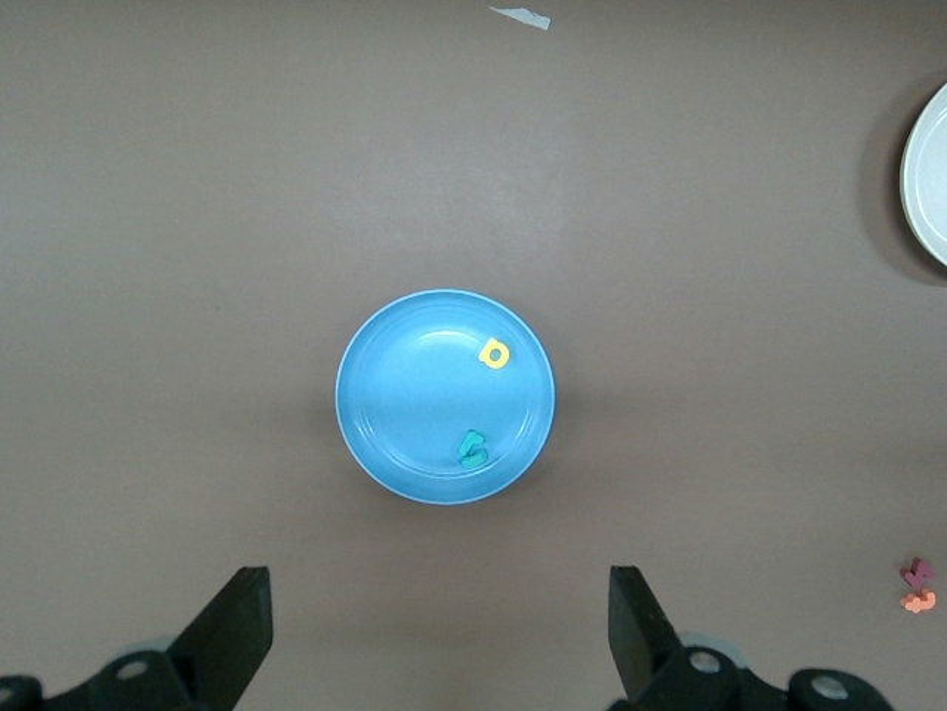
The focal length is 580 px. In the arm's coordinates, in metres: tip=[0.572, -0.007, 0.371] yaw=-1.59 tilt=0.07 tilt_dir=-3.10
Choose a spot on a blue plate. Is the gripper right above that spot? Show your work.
Blue plate: at (422, 402)
Where the gripper would land: (465, 366)
Gap right in the picture: about -0.041 m
Gap up in the picture: about -0.033 m
Picture right, in the arm's axes = (cos(yaw), sin(yaw)) = (cos(-1.59), sin(-1.59)) = (-0.019, -1.000)
Picture up, in the arm's axes = (-sin(yaw), cos(yaw)) = (1.000, -0.019)
Move = gap right * picture right + gap up * picture up = -0.041 * (-0.019, -1.000) + (-0.033) * (1.000, -0.019) = (-0.032, 0.042) m
Goal = tip + move = (0.572, -0.007) + (-0.032, 0.042) = (0.540, 0.035) m
Distance to move = sqrt((-0.032)^2 + 0.042^2) = 0.053 m
Lined up (within 0.02 m)? 0.053 >= 0.02, so no
